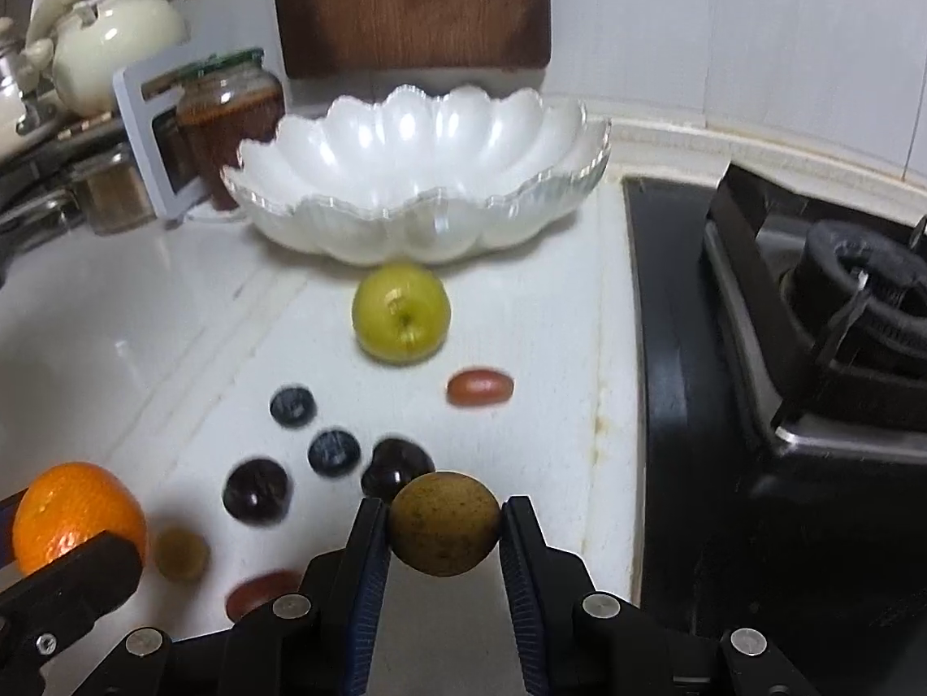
Query: If the camera had to dodge the black stove located at (864, 409), which way should it dodge, right or left?
Result: left
Query: If you numbered the green apple located at (398, 306) and the black stove located at (864, 409) from left to right, which would get number 1: the black stove located at (864, 409) or the green apple located at (398, 306)?
Result: the green apple
Query: To line the orange located at (69, 505) up horizontally with the small brownish fruit located at (444, 523) in the image, which way should it not slide, left or right?
Result: left
Query: If we want the orange located at (69, 505) and the green apple located at (398, 306) less likely to touch, which way should the green apple located at (398, 306) be nudged sideways in the picture, left or right?
Result: right
